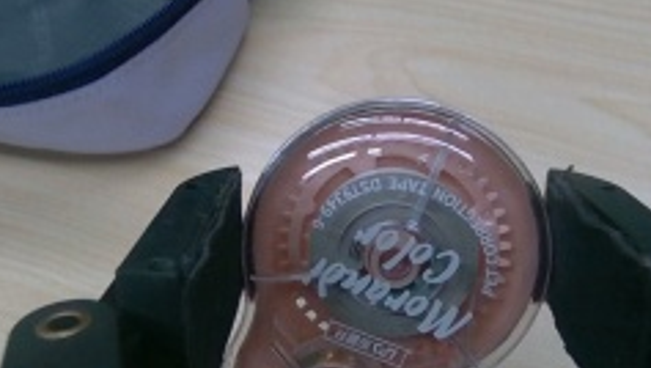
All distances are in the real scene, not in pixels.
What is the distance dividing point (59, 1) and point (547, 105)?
205mm

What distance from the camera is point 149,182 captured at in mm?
207

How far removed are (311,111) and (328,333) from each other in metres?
0.141

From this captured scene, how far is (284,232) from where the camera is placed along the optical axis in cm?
9.2

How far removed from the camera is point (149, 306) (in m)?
0.070

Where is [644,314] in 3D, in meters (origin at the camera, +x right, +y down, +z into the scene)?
(0.037, 0.015, 0.069)

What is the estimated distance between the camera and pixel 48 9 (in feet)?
0.825

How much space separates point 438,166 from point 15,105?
13.7cm

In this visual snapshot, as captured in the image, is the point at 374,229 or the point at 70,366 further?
the point at 374,229

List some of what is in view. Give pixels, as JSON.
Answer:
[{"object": "clear orange correction tape dispenser", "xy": [391, 297]}]

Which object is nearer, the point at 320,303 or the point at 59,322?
the point at 59,322

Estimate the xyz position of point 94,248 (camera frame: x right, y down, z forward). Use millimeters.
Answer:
(-74, 21, 194)

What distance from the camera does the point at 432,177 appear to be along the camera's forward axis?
9.0cm

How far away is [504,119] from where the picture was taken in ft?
0.709

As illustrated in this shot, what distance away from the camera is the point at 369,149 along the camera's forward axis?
9.2 cm

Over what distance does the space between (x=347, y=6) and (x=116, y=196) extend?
0.123 m

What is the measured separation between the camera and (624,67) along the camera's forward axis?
0.748 ft

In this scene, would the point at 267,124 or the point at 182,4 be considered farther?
the point at 267,124
